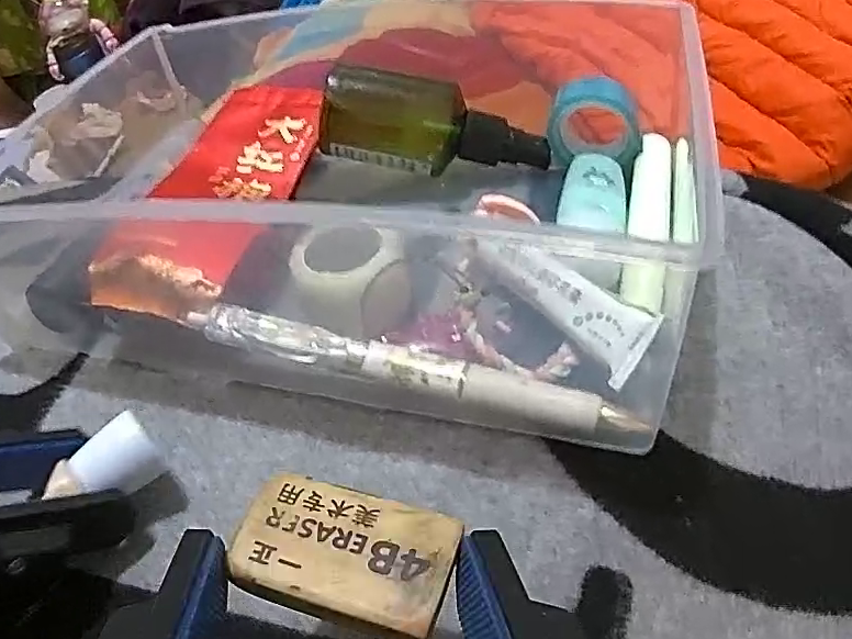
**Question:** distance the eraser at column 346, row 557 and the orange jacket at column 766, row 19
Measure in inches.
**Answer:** Somewhere around 18.2 inches.

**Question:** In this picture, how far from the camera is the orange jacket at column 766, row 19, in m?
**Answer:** 0.343 meters from the camera.

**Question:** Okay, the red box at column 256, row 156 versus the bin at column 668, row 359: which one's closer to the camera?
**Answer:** The bin is closer to the camera.

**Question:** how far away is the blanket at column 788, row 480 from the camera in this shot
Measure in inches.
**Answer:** Depth: 6.0 inches.

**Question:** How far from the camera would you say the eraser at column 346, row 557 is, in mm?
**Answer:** Close to 118 millimeters.

